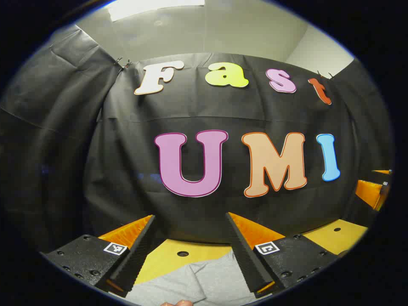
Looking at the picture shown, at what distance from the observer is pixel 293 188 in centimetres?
51.9

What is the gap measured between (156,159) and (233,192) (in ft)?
1.247

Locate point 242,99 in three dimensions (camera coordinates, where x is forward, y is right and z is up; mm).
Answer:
(646, 207, 316)

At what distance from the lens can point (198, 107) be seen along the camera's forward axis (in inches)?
25.49

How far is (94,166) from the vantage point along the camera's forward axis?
21.34 inches

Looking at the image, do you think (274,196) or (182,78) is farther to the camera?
(182,78)

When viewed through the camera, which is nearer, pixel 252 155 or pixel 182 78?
pixel 252 155

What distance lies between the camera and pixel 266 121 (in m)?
0.603

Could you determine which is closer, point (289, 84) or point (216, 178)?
point (216, 178)

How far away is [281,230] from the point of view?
498 millimetres

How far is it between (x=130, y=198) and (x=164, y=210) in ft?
0.601

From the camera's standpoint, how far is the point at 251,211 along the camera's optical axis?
1.782 ft

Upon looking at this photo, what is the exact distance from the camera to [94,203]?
48.7 cm

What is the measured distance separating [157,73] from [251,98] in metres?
0.623

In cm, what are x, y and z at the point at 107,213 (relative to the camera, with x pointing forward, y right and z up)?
(50.2, -48.8, -35.4)

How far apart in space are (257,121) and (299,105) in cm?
33.8

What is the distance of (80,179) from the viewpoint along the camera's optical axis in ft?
1.533
